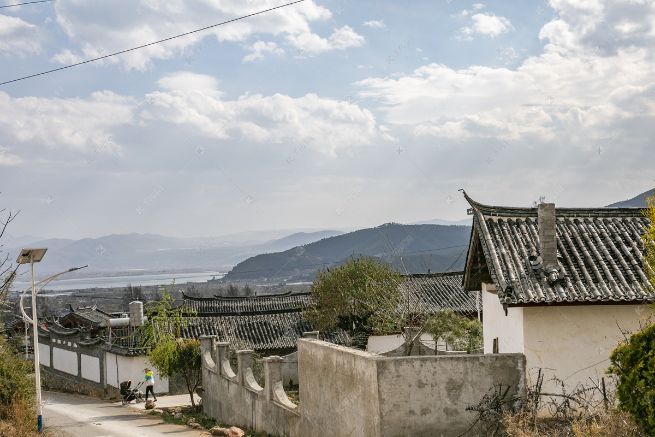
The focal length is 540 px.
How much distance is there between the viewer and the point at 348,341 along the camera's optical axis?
28359 mm

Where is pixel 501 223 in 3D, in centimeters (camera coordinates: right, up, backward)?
(410, -12, -1270)

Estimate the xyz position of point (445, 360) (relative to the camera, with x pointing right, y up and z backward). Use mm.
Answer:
(1939, -2324, -8836)

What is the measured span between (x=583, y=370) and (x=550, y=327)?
1.01 m

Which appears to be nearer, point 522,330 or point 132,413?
point 522,330

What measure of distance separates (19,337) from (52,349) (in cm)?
849

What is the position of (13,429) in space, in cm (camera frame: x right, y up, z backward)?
(-676, -453, -1159)

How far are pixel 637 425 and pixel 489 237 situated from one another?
5.63 m

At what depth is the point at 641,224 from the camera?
12.5 meters

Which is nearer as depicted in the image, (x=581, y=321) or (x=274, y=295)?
(x=581, y=321)

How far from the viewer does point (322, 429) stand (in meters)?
11.0

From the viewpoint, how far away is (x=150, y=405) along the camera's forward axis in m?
22.9

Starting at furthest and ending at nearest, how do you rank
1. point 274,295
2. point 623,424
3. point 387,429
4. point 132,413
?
1. point 274,295
2. point 132,413
3. point 387,429
4. point 623,424

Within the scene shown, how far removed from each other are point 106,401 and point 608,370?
85.2 ft

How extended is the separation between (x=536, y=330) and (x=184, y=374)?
609 inches

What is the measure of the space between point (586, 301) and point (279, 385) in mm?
7773

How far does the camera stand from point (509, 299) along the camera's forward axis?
10234mm

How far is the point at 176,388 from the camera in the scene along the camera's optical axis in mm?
27438

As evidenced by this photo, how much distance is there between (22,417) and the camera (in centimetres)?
1267

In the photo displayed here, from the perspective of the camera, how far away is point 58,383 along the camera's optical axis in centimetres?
3331

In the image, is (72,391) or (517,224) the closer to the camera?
(517,224)

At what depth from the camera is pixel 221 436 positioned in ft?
49.6

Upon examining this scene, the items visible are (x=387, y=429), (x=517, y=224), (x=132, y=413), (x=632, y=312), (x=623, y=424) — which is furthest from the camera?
(x=132, y=413)
